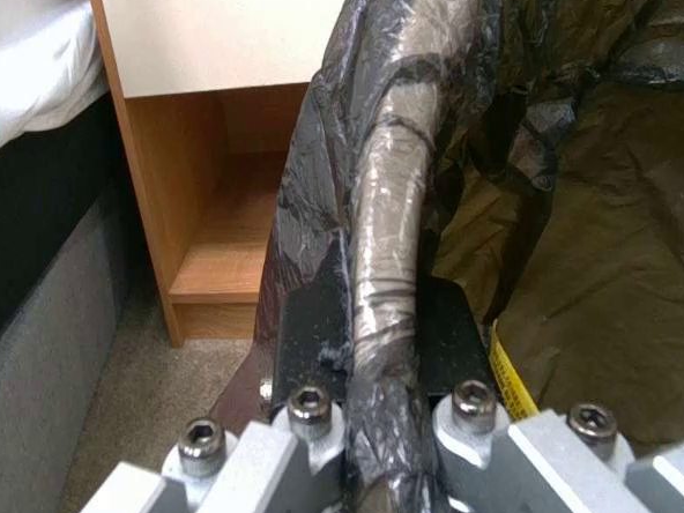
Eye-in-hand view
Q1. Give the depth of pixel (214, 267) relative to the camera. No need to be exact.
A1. 75cm

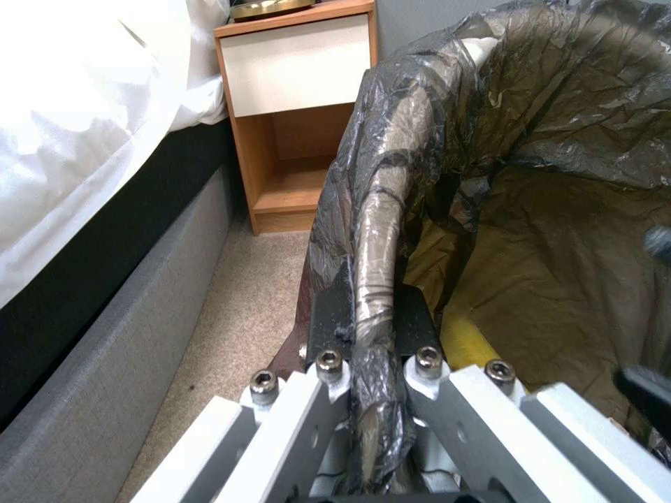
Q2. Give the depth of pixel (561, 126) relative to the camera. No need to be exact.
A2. 16cm

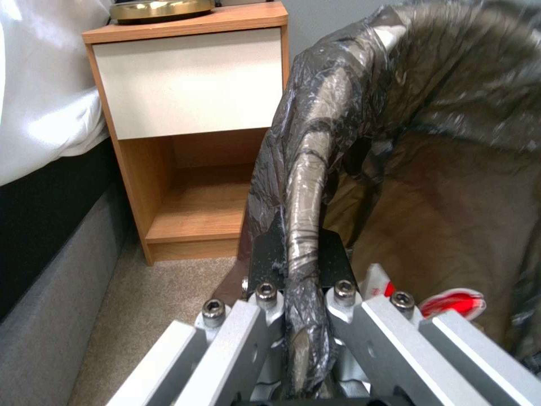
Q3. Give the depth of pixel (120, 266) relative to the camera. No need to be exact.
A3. 73cm

